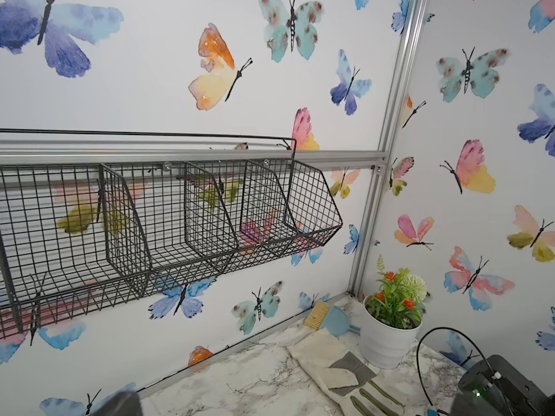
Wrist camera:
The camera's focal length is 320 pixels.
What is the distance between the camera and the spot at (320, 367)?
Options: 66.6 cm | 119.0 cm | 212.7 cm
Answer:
66.6 cm
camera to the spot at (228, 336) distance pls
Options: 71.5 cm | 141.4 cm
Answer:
71.5 cm
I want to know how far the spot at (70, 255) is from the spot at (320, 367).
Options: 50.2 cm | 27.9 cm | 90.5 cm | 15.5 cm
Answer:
50.2 cm
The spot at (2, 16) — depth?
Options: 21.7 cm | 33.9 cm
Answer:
33.9 cm
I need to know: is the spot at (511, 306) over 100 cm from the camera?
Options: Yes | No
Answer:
No
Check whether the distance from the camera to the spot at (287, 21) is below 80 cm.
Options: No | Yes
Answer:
Yes
